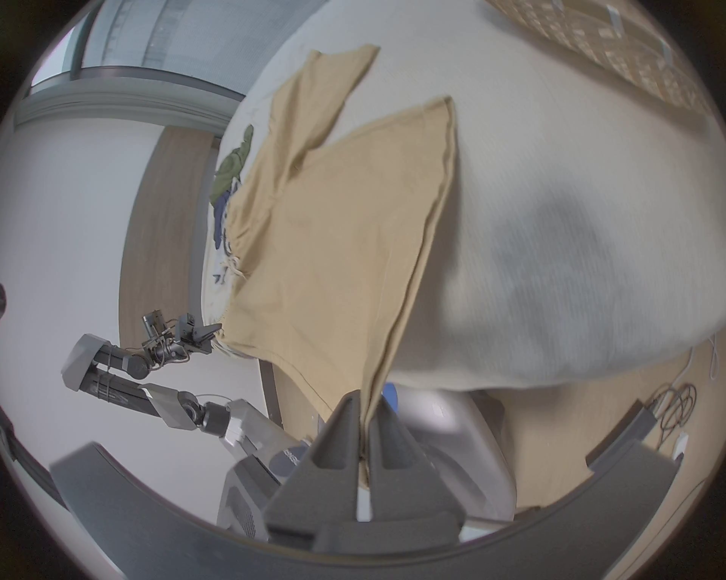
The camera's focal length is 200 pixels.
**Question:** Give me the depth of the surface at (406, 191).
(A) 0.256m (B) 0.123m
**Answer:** B

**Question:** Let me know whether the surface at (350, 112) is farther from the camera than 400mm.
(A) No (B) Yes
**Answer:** A

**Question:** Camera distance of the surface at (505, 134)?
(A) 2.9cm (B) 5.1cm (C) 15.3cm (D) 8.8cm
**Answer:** D

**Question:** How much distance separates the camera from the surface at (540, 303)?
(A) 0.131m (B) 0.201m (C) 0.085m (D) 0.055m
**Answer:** C

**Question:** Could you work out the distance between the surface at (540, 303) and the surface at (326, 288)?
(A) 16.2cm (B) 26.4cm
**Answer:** A

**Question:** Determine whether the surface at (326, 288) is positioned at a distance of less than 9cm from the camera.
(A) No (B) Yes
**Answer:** A

